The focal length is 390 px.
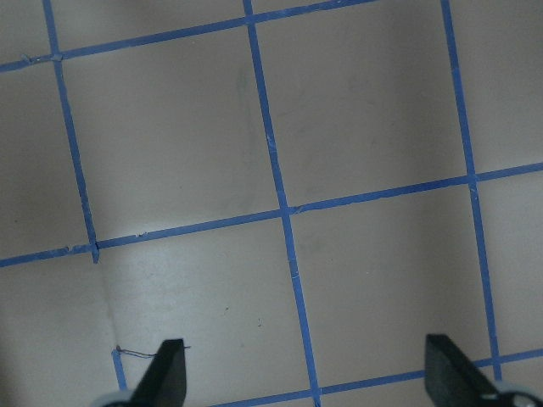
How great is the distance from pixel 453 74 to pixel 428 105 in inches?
1.93

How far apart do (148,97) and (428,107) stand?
1.143 feet

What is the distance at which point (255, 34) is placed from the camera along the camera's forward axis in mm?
484

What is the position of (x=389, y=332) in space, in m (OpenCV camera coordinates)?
(0.150, 0.167, 0.509)

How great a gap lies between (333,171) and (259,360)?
0.861 feet

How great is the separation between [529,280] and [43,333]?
2.070 feet

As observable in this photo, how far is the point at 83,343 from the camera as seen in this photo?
513mm

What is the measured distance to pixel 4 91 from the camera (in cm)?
49.0

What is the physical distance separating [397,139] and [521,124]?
6.12 inches

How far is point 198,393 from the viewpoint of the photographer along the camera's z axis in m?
0.517

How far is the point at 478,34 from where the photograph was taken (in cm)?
48.2

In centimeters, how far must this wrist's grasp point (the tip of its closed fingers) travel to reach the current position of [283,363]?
38.4

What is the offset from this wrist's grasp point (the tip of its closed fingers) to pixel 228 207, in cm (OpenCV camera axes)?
(-6.8, -5.3, 33.9)

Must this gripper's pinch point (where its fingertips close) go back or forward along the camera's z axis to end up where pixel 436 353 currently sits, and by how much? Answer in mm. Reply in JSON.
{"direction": "back", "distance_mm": 25}

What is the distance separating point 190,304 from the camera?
0.508 m

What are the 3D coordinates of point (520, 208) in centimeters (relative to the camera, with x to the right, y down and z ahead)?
(31.2, 0.6, 49.7)

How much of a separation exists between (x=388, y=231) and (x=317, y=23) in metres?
0.272

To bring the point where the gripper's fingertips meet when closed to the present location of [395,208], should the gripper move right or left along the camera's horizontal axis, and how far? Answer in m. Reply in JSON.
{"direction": "right", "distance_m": 0.143}

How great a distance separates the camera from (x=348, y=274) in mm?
504

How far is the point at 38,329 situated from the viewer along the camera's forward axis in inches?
20.17

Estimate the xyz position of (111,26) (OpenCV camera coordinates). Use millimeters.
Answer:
(-199, -218, 484)

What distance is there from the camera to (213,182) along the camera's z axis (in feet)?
1.631
